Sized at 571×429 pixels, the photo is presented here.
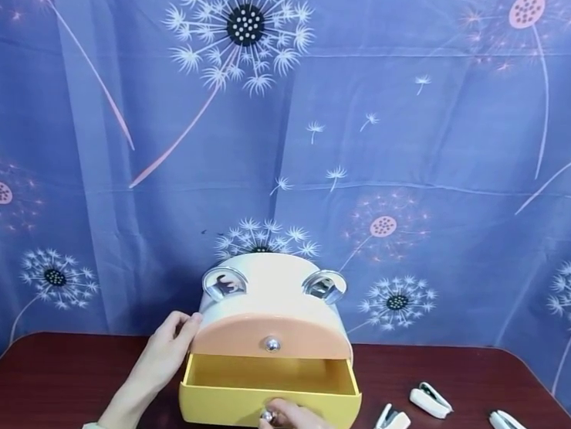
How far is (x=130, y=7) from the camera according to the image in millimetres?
442

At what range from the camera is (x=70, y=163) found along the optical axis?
510mm

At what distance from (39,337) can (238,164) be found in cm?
53.0

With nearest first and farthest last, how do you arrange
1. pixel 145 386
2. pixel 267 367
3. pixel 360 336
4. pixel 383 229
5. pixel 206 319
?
pixel 145 386 < pixel 206 319 < pixel 267 367 < pixel 383 229 < pixel 360 336

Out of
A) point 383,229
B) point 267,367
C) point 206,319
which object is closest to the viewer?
point 206,319

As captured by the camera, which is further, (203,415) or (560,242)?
(560,242)

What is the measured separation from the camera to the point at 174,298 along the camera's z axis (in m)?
0.65

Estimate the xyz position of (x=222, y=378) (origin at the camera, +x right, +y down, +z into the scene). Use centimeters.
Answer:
(-9.2, 26.4, 51.1)

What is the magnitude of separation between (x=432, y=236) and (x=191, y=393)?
1.507 ft

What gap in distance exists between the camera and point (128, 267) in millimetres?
609

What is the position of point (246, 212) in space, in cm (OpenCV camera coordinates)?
(-6.2, -0.4, 58.6)

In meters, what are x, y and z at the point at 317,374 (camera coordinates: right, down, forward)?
(0.048, 0.271, 0.550)

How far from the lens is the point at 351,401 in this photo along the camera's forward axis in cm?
44.9

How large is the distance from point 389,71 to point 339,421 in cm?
51.1

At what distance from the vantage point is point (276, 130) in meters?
0.52

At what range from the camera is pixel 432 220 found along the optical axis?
0.62m

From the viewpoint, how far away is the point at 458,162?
582 millimetres

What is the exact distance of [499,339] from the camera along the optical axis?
0.78 m

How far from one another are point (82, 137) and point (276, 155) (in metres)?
0.27

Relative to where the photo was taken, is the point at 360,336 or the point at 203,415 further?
the point at 360,336

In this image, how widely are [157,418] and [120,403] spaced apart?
0.575 ft

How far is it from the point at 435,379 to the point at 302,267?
352 millimetres

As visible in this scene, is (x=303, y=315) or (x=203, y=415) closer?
(x=203, y=415)
